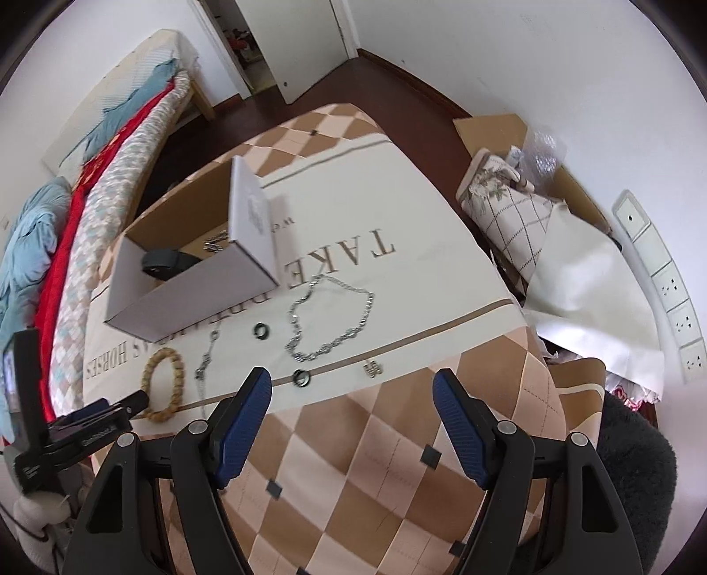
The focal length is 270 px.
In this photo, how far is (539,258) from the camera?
0.431 m

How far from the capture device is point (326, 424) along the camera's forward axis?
0.597ft

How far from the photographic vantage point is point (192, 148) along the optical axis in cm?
139.4

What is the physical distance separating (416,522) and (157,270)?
324 mm

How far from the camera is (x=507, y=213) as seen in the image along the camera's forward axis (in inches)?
18.79

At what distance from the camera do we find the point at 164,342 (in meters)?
0.246

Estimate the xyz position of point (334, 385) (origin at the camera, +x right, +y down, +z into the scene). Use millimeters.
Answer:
(-13, 62, 192)

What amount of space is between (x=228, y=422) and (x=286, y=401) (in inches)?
5.20

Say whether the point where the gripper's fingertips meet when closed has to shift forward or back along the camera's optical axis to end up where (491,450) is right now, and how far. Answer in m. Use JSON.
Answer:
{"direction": "back", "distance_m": 0.071}

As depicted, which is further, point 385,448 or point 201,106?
point 201,106

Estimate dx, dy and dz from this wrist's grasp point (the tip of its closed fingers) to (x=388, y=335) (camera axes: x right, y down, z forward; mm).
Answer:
(26, -11, 68)

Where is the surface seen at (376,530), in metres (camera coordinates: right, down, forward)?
(0.018, 0.164, 0.142)

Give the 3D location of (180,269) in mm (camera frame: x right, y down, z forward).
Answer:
(-167, -31, 228)

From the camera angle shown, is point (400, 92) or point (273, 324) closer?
point (273, 324)

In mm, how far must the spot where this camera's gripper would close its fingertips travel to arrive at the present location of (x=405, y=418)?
71

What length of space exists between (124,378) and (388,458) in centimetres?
32.2

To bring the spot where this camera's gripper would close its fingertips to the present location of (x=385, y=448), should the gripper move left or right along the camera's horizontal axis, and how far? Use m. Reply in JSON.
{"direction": "right", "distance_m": 0.022}

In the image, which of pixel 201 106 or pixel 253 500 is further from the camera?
pixel 201 106

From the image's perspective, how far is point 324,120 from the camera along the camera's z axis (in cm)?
33.3

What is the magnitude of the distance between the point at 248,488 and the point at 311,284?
0.182 m

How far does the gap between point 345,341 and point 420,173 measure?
0.186 meters

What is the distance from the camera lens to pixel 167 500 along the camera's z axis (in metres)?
0.173

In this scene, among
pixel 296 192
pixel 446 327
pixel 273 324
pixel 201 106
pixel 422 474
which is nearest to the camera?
pixel 422 474

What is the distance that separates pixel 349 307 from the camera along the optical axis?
213 mm

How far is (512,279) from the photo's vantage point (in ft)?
1.768

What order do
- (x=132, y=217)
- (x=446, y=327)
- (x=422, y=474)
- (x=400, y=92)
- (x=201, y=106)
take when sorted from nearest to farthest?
(x=422, y=474)
(x=446, y=327)
(x=132, y=217)
(x=400, y=92)
(x=201, y=106)

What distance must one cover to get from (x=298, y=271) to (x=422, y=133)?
1.014 m
